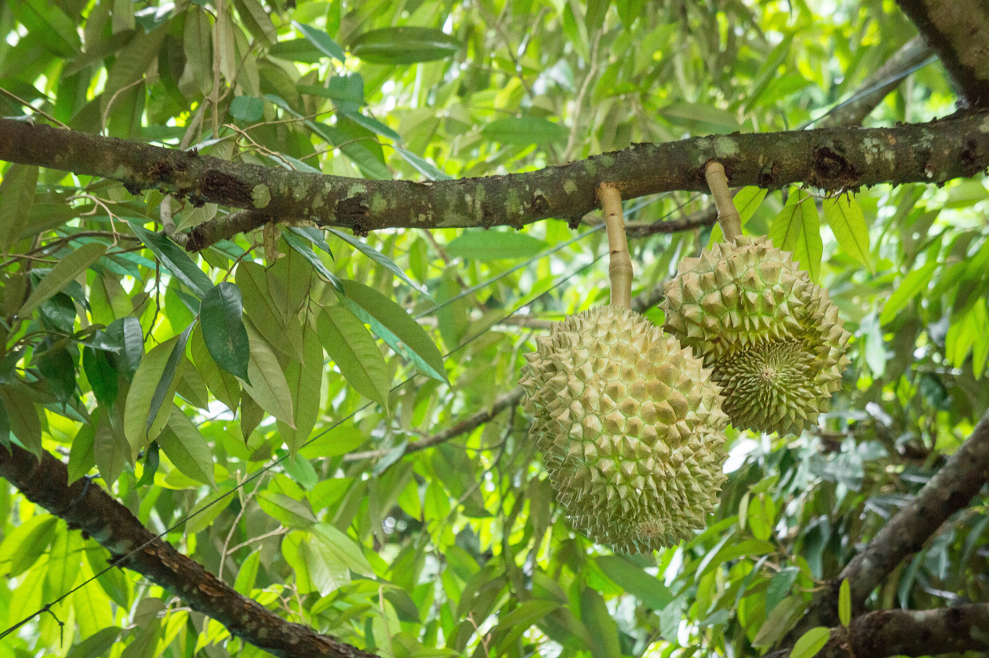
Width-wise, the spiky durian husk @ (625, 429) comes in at 0.181m.
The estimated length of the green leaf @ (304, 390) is 0.131m.
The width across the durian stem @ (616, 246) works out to 0.018m.
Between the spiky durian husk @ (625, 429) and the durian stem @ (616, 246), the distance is 0.178m.
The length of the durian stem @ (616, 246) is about 0.123m.
